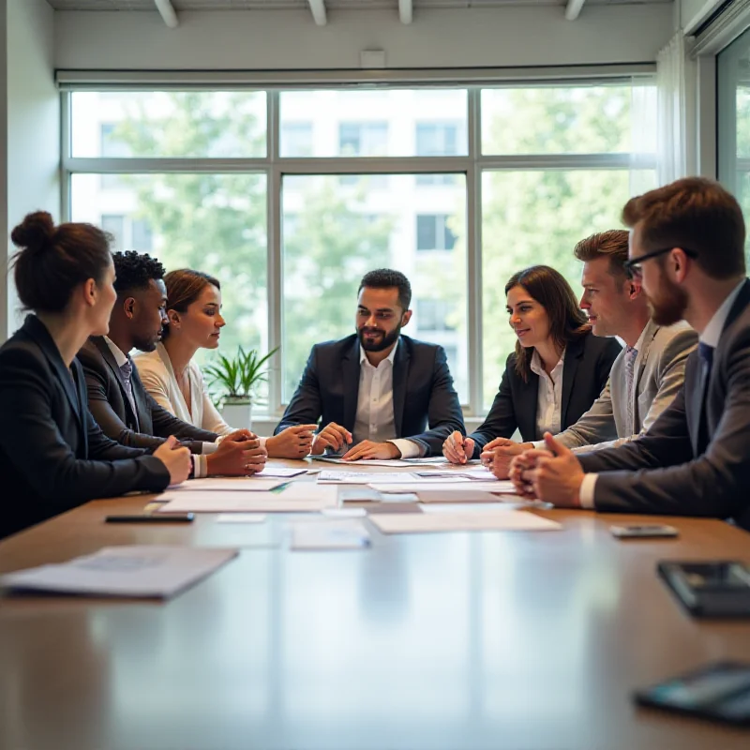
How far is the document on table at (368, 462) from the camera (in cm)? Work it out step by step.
Endpoints: (310, 458), (410, 464)
Real span ≈ 34.2 cm
Span in pixels = √((410 − 310)² + (464 − 458)²) = 100 px
Focal length ≈ 880 px
Depth = focal length × real span ÷ span in pixels = 880 × 34.2 ÷ 100 = 301.0 cm
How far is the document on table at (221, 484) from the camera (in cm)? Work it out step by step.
Endpoints: (177, 485), (281, 485)
Real span ≈ 26.7 cm
Span in pixels = 281 − 177 = 104 px
Depth = focal length × real span ÷ span in pixels = 880 × 26.7 ÷ 104 = 225.9 cm
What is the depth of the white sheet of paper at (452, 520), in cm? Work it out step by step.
Endpoints: (373, 523), (550, 520)
Real span ≈ 33.5 cm
Span in pixels = √((550 − 373)² + (523 − 520)²) = 177 px
Depth = focal length × real span ÷ span in pixels = 880 × 33.5 ÷ 177 = 166.6 cm
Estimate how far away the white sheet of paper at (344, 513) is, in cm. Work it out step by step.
Endpoints: (322, 512), (366, 512)
Real span ≈ 9.1 cm
Span in pixels = 366 − 322 = 44 px
Depth = focal length × real span ÷ span in pixels = 880 × 9.1 ÷ 44 = 182.0 cm
